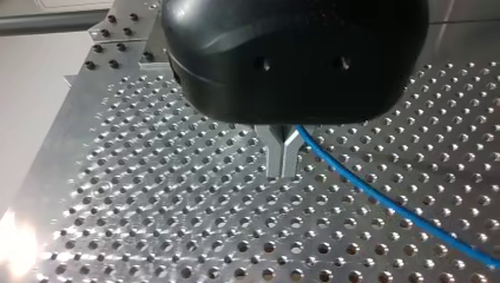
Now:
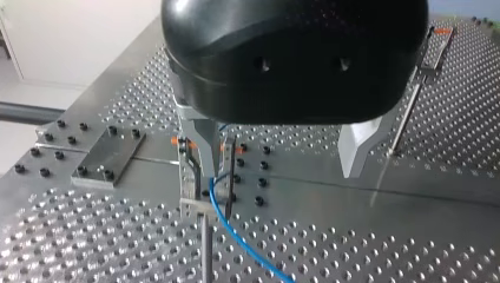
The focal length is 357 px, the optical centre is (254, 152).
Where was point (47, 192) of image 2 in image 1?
[122, 80]
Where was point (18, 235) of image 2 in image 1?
[110, 119]
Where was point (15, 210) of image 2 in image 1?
[100, 99]
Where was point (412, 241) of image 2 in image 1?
[493, 64]
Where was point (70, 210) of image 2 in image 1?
[149, 92]
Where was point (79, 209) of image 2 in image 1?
[157, 89]
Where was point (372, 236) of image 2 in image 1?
[450, 67]
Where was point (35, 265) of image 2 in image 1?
[136, 140]
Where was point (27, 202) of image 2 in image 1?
[108, 91]
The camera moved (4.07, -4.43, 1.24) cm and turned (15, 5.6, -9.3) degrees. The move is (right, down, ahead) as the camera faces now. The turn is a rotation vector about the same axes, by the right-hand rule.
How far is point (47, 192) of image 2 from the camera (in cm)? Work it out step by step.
Same point in image 1: (122, 80)
Lens distortion: small
Corrected for the turn = (122, 80) rotated by (-15, -5.6, 9.3) degrees = (91, 150)
Shift in x = 91 - 47 = 44 px
Pixels from centre = 91 - 254 = -163 px
Depth = (focal length * move right - pixels from centre * move ahead) / shift = (357 * 4.07 - (-163) * 1.24) / 44 = (1452.99 - (-202.12)) / 44 = 1655.11 / 44 = 37.6 cm
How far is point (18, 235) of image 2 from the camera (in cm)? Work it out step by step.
Same point in image 1: (110, 119)
Lens distortion: small
Corrected for the turn = (110, 119) rotated by (-15, -5.6, 9.3) degrees = (67, 186)
Shift in x = 67 - 18 = 49 px
Pixels from centre = 67 - 254 = -187 px
Depth = (focal length * move right - pixels from centre * move ahead) / shift = (357 * 4.07 - (-187) * 1.24) / 49 = (1452.99 - (-231.88)) / 49 = 1684.87 / 49 = 34.4 cm
